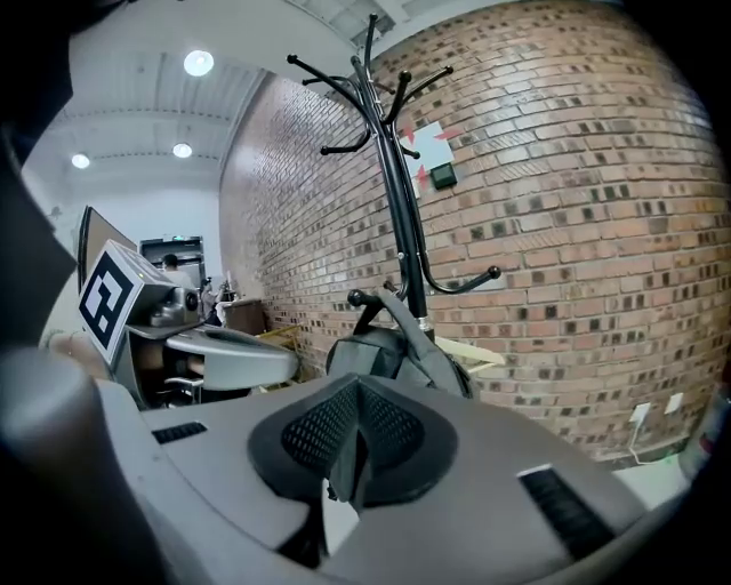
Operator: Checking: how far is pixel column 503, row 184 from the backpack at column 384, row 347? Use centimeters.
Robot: 66.2
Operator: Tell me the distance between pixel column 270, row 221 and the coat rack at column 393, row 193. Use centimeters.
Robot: 171.8
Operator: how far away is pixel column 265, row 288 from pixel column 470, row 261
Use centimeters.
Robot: 204.0
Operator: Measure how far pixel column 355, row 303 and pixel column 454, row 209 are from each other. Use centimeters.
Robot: 59.2
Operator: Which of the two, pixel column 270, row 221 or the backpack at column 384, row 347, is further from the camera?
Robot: pixel column 270, row 221
